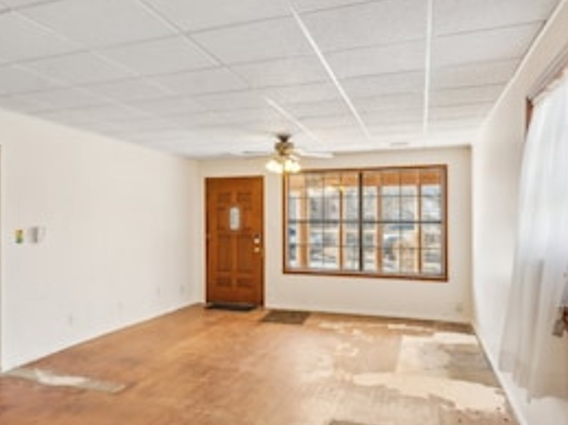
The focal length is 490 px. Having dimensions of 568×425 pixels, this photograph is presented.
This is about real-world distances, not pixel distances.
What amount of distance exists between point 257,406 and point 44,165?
10.7 ft

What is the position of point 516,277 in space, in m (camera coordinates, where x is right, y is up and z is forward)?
(1.32, -0.39, 3.13)

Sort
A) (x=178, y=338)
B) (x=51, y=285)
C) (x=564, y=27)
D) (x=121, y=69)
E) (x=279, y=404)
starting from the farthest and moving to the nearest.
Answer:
1. (x=178, y=338)
2. (x=51, y=285)
3. (x=279, y=404)
4. (x=121, y=69)
5. (x=564, y=27)

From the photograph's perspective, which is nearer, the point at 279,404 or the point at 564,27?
the point at 564,27

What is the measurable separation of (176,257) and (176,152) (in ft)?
5.61

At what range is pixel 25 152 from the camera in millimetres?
4579

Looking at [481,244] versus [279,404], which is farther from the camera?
[481,244]

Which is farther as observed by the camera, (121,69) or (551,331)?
(121,69)

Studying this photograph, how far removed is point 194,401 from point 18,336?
78.8 inches

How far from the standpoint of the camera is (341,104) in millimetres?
4488

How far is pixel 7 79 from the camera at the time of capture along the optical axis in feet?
11.1

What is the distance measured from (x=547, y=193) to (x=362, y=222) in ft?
16.1

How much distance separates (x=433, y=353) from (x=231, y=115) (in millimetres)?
3321

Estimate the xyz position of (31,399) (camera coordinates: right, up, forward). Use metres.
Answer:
(-2.06, -1.52, 3.62)

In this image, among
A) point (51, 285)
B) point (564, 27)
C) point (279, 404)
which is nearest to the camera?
point (564, 27)

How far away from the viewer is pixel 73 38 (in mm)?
2693

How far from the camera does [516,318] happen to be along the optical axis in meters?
3.08

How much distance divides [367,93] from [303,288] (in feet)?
13.9

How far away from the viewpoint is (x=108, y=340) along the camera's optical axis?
18.1ft

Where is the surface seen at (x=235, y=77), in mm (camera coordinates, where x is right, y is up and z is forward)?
(-402, 988, 3605)

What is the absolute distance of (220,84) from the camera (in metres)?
3.76

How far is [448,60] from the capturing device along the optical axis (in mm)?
3445

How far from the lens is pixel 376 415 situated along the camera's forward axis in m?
3.73
